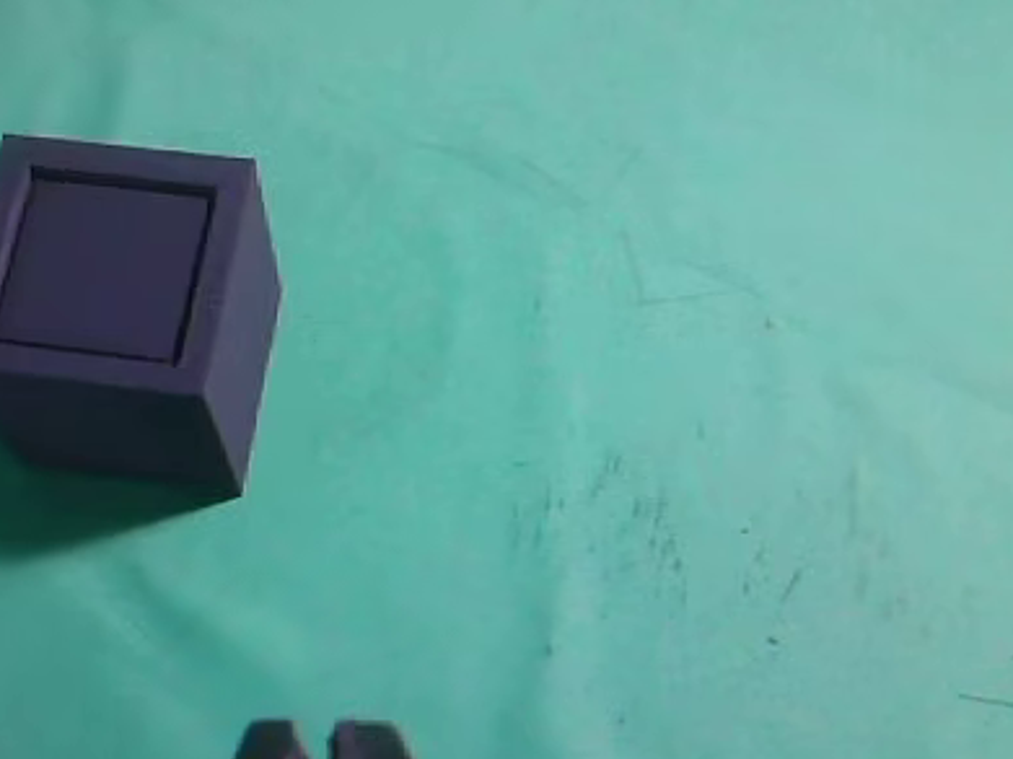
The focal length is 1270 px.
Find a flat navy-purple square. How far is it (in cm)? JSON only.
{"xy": [97, 268], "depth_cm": 37.6}
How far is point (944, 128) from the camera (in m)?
0.462
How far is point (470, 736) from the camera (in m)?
0.394
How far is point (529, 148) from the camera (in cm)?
47.7
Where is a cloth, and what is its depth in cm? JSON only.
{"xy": [648, 519], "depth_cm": 41.6}
